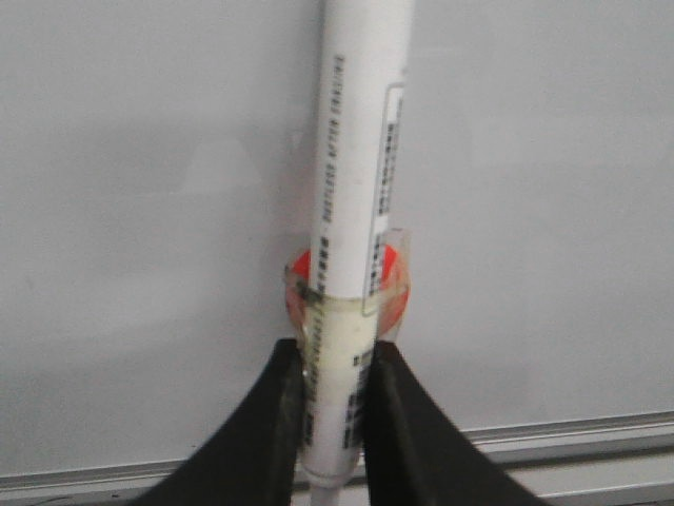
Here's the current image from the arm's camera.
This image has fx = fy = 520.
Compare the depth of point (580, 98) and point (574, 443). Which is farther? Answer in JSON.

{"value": "point (574, 443)"}

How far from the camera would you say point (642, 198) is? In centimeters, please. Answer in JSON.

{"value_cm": 13.4}

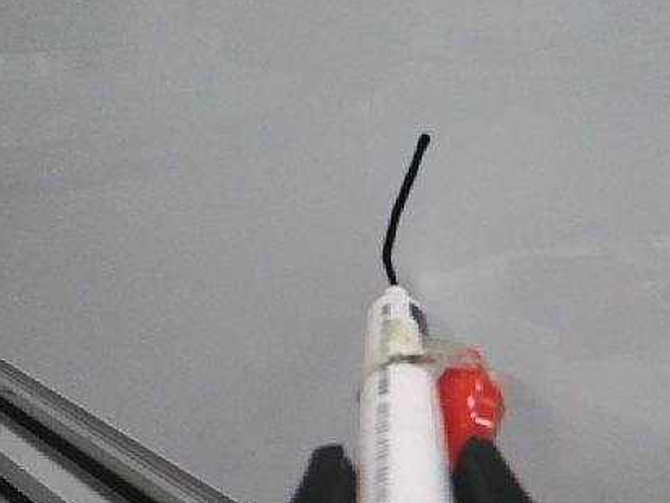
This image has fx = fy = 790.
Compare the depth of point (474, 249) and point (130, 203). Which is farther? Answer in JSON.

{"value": "point (130, 203)"}

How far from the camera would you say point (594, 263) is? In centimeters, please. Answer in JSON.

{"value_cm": 17.1}

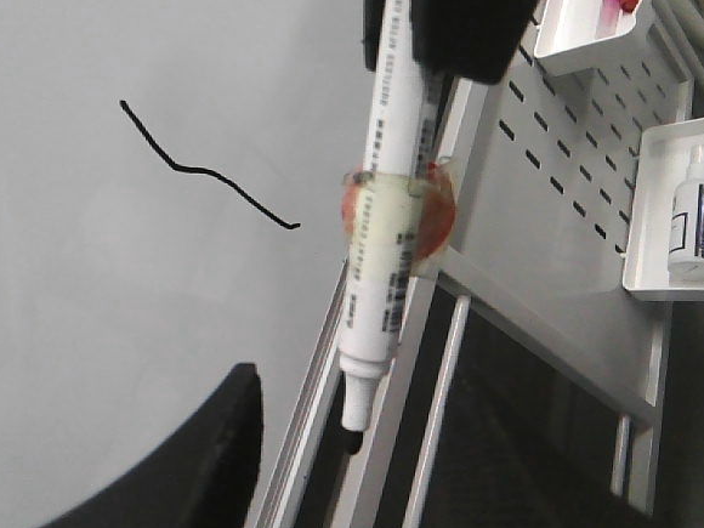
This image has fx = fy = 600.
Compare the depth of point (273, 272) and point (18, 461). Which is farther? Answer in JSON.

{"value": "point (273, 272)"}

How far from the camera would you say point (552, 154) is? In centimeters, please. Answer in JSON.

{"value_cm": 52.7}

